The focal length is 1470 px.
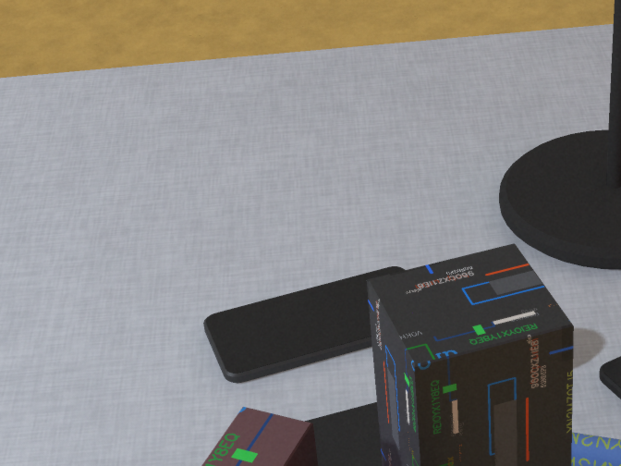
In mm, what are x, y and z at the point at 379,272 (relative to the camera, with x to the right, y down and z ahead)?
(48, 27, 1015)

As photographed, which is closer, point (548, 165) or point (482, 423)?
point (482, 423)

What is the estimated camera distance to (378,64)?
1278 mm

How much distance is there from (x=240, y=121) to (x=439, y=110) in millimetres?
165

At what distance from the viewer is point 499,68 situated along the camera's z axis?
1252mm

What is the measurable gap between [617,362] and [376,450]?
0.547 ft

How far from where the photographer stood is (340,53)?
1301 mm

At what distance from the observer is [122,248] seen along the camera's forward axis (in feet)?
3.55

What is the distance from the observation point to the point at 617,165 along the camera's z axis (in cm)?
104.9

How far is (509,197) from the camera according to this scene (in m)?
1.06

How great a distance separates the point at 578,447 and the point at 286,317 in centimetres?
23.1

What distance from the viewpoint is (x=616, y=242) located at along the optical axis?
1002 mm

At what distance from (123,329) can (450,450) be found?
398mm

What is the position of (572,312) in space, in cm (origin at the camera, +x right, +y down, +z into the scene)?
(17.4, 5.3, 97.2)

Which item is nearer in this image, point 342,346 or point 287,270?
point 342,346

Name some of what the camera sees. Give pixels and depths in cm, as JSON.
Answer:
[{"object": "phone", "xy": [293, 328], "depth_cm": 97.3}]

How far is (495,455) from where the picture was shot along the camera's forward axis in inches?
26.10

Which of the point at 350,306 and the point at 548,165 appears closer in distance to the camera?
the point at 350,306
